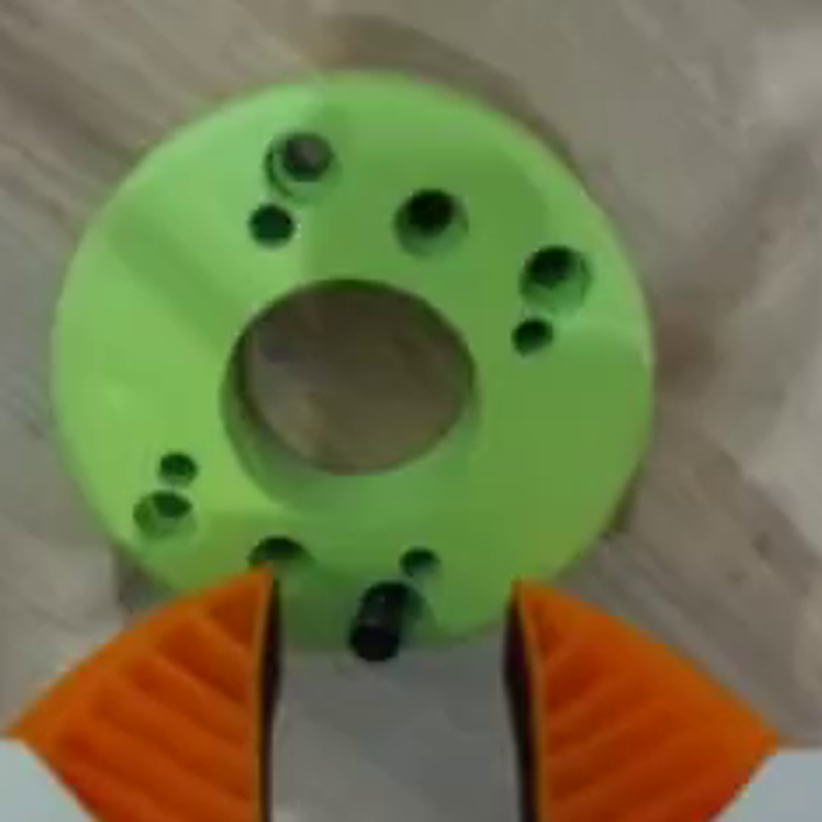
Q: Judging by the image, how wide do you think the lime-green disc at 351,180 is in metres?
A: about 0.086 m
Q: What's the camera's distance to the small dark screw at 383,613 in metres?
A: about 0.200 m
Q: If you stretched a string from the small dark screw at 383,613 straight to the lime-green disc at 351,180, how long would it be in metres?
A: about 0.066 m
